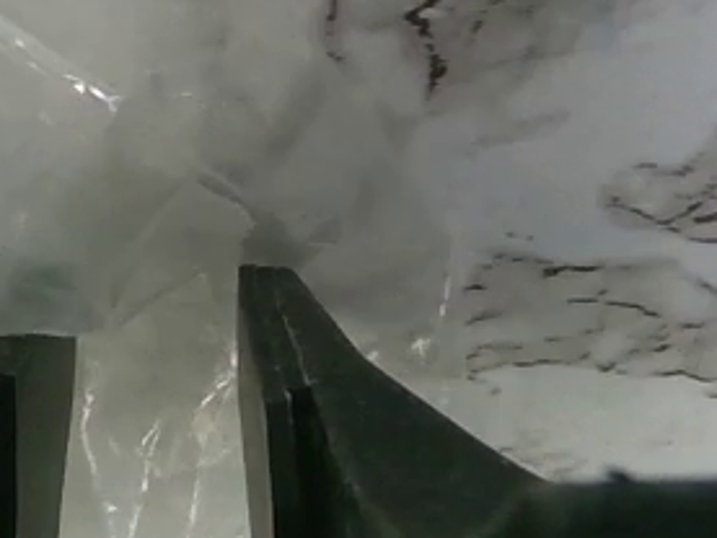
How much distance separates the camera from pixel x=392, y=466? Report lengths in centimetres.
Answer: 8.4cm
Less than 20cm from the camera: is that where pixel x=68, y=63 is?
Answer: yes
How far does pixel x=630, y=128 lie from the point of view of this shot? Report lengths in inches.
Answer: 5.2in
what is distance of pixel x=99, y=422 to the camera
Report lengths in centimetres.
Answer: 17.7cm
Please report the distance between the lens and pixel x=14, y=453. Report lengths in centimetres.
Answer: 9.8cm
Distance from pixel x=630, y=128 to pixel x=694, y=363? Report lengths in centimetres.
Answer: 3.4cm
